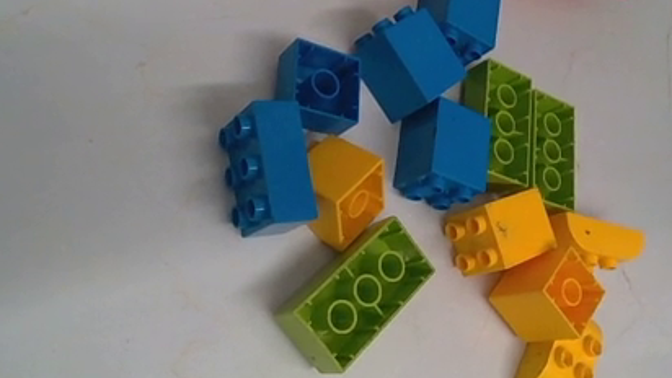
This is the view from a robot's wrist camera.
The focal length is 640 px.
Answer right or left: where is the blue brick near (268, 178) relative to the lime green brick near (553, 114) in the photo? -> Left.
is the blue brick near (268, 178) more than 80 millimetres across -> No.
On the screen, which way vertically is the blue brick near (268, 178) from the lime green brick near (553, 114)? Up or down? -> Down.
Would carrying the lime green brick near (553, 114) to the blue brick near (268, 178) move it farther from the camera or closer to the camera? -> Closer.
